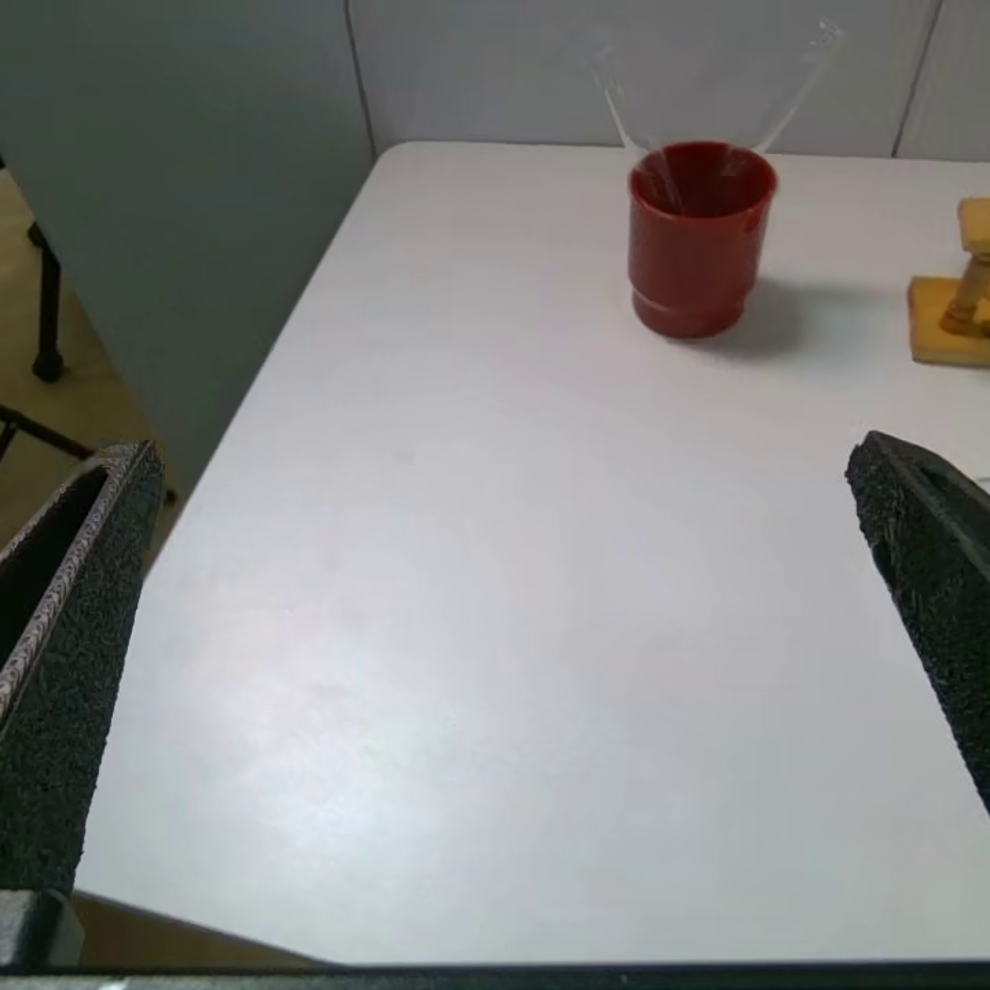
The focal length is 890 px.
Grasp planning: width of the red cup at (704, 180)? No need to be exact. Spell it out.
seventy-two millimetres

What is the maximum extent of the red cup at (704, 180)? No need to be exact. Spell it out.
one hundred fourteen millimetres

